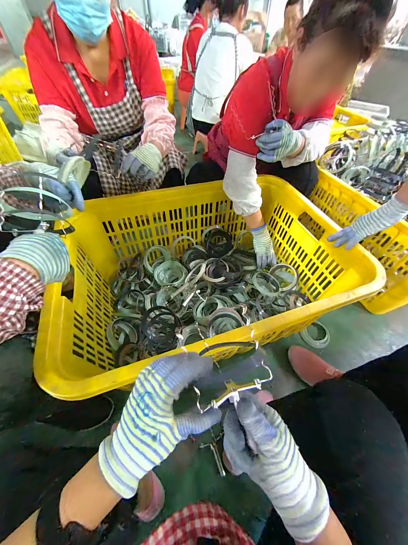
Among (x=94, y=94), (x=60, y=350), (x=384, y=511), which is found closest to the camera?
(x=384, y=511)

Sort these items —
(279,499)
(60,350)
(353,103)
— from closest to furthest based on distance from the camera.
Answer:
(279,499)
(60,350)
(353,103)

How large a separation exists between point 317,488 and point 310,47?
0.879 meters

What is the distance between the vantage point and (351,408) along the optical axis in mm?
338

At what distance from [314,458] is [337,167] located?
1.078 metres

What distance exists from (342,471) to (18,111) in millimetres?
3054

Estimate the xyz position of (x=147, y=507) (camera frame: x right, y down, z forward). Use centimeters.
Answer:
(-13.2, 54.1, 46.5)

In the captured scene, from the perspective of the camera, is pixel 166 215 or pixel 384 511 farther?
pixel 166 215

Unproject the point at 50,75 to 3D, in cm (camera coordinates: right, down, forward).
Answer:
(-49.9, -64.1, 65.6)

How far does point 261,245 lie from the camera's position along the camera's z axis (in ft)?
2.778

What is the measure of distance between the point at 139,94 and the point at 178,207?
17.13 inches

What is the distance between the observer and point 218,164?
0.892 m

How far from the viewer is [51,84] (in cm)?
66.8

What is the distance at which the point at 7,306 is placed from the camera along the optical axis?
0.875 ft

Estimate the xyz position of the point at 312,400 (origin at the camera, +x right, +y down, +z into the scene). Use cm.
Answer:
(20.7, 24.5, 38.5)

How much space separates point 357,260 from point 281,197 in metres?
0.387

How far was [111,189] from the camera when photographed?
0.879 m

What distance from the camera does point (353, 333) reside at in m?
0.834

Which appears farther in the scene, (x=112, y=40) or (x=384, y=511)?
(x=112, y=40)

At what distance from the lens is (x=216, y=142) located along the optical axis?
2.986 feet

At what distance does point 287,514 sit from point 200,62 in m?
2.076

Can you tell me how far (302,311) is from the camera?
1.453ft

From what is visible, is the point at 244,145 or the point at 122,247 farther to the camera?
the point at 122,247
